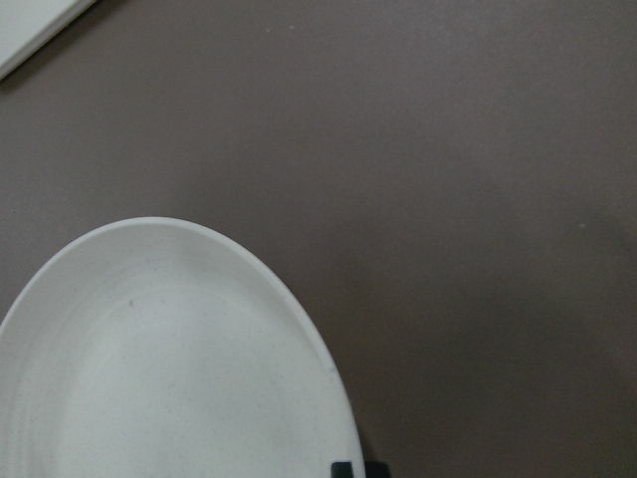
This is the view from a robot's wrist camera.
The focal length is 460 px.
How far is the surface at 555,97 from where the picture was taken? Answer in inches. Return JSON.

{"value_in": 7.7}

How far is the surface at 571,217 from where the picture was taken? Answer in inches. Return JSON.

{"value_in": 7.3}

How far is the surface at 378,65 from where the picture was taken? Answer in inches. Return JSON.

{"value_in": 9.0}

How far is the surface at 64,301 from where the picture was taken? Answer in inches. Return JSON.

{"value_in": 8.6}

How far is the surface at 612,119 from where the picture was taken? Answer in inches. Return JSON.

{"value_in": 7.3}

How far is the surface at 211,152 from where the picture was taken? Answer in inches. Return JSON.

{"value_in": 10.1}

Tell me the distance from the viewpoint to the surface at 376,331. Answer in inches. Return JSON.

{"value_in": 8.2}

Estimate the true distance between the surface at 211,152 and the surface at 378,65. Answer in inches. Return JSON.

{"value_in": 4.0}

